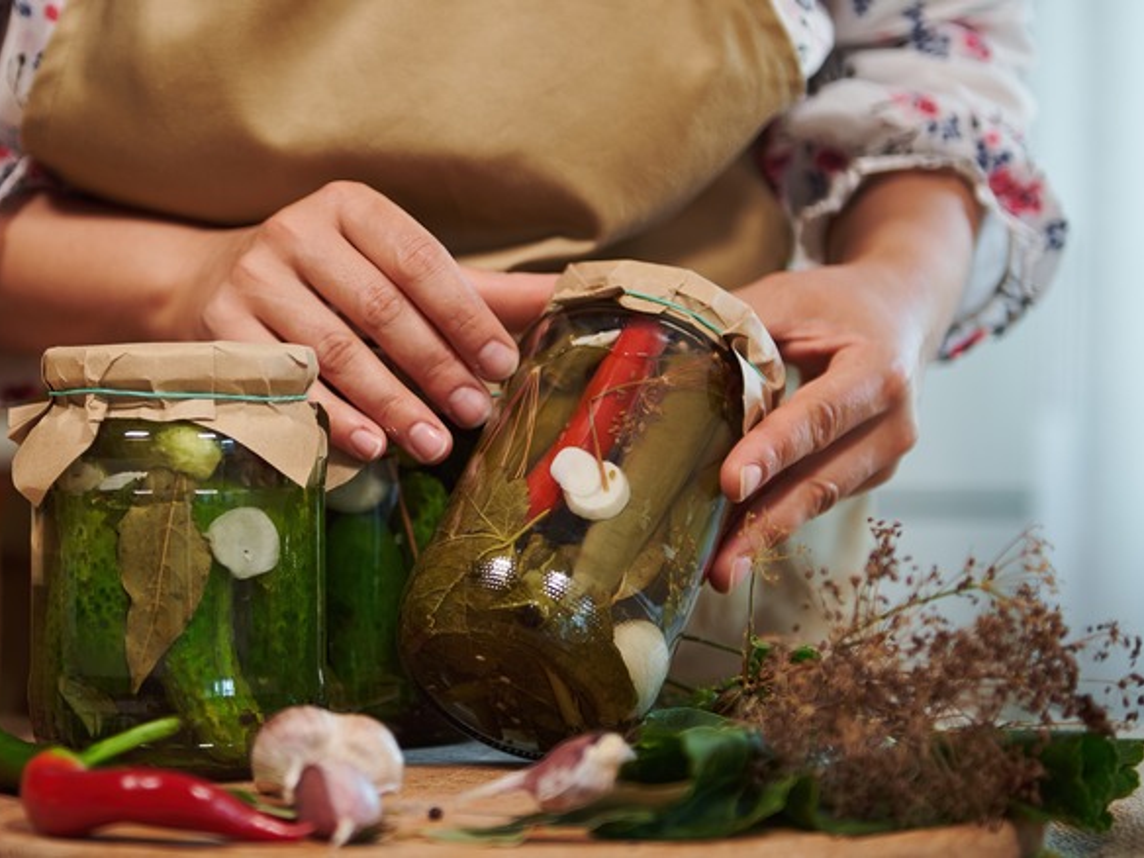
how far away is the dried herb bunch seen at <933, 688> from the camera in this shot
Tell me briefly.
Answer: The z-distance from the camera to the dried herb bunch seen at <933, 688> is 0.813 m.
Tell me how far into the scene the green chili pepper seen at <14, 749> sits, measured from the camera. Tell me briefly.
Answer: Measured from the camera, the green chili pepper seen at <14, 749> is 0.841 m away.
distance camera the garlic clove seen at <565, 774>
Tell me briefly.
Answer: The garlic clove seen at <565, 774> is at a depth of 0.775 m.
What depth does the camera see pixel <492, 59> at? Tell me briefly.
Answer: From the viewpoint of this photo, pixel <492, 59> is 0.957 m away.
Give me the range from the camera to the upright glass jar seen at <588, 510>. Tell me briefly.
Answer: The upright glass jar seen at <588, 510> has a depth from the camera of 0.837 m.
How far away from the viewer does pixel <394, 316> sit? Tell me briefly.
Answer: The distance between the lens and pixel <394, 316> is 0.903 m.
